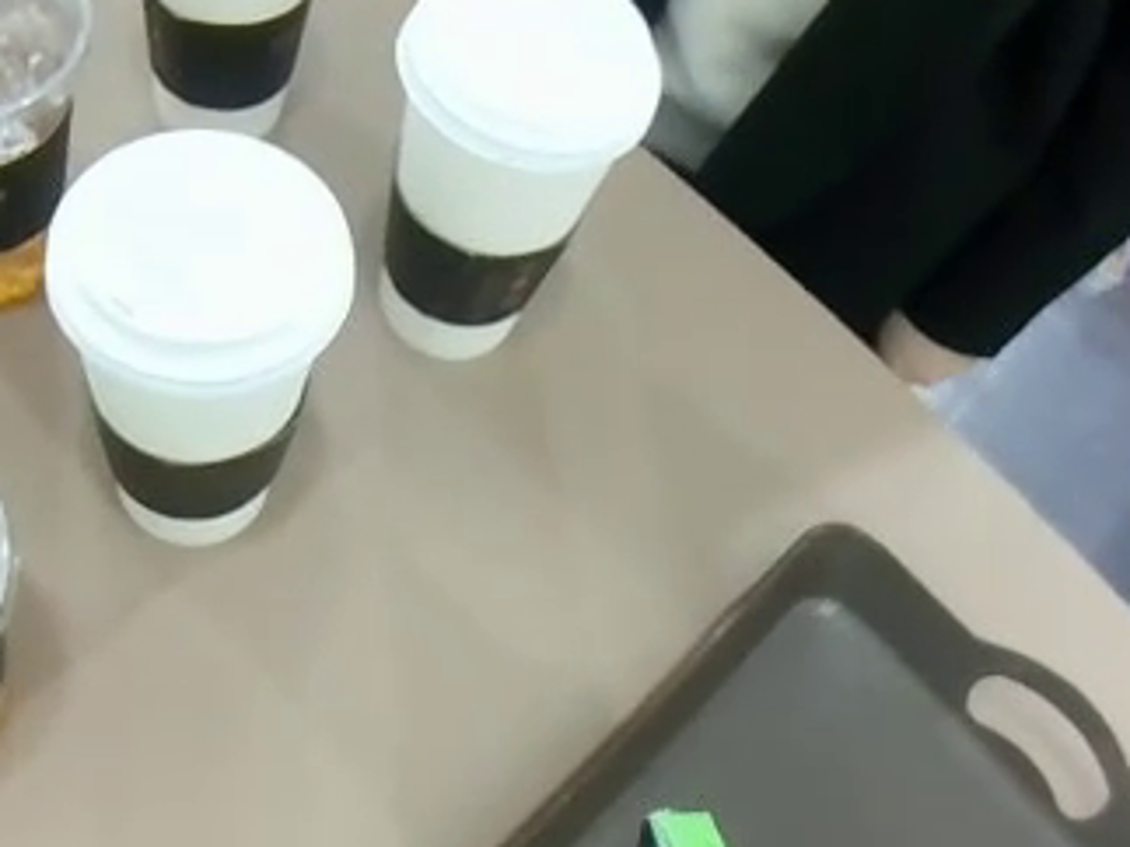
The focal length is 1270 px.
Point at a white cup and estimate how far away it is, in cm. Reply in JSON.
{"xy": [526, 54], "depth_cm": 40.7}
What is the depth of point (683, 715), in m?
0.482
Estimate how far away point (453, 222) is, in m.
0.452
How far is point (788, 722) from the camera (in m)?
0.494
